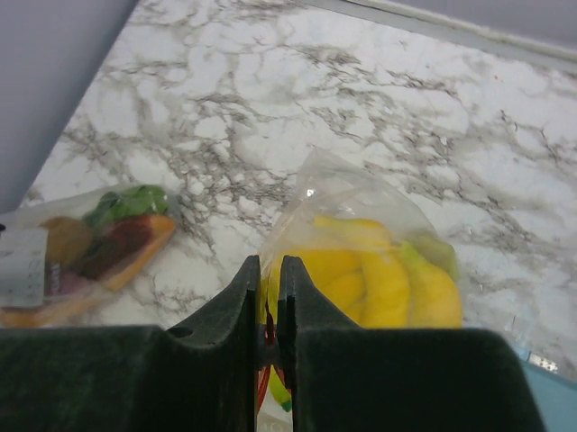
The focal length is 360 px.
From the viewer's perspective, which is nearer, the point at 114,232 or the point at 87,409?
the point at 87,409

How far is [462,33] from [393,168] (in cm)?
22.5

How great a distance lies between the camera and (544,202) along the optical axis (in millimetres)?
429

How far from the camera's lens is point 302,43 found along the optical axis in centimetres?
55.1

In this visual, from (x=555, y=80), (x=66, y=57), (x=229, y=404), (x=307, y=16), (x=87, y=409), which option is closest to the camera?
(x=87, y=409)

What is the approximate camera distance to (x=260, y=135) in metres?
0.532

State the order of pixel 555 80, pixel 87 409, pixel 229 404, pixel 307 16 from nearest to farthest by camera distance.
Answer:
pixel 87 409
pixel 229 404
pixel 555 80
pixel 307 16

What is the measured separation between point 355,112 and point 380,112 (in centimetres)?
3.5

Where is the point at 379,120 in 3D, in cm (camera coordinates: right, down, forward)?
(12.5, -13.7, 49.7)

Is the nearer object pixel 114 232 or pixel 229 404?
pixel 229 404

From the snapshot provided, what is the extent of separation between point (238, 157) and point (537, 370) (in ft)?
1.514

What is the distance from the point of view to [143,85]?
60.2 centimetres

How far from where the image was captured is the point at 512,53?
1.570 feet

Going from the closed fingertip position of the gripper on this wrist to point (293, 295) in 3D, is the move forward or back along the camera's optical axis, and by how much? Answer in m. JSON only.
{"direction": "back", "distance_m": 0.052}

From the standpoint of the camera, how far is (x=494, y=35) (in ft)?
1.607

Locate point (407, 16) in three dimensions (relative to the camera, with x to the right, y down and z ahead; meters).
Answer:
(0.174, -0.300, 0.524)

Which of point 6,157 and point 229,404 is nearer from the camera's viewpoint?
point 229,404

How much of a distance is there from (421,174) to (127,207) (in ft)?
1.263

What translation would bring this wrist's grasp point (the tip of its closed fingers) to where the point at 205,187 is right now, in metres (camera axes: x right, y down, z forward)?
(-0.121, -0.063, 0.385)

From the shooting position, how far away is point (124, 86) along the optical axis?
24.03 inches

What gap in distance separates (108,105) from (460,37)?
1.871 ft

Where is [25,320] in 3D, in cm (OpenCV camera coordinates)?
(-35.4, 13.8, 46.9)

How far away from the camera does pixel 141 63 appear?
613mm

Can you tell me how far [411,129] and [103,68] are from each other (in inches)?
21.35

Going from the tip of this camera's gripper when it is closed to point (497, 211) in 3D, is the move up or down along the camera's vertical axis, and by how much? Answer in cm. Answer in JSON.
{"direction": "up", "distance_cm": 2.7}

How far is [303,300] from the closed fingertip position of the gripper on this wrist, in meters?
0.056

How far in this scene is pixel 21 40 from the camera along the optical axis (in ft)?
1.768
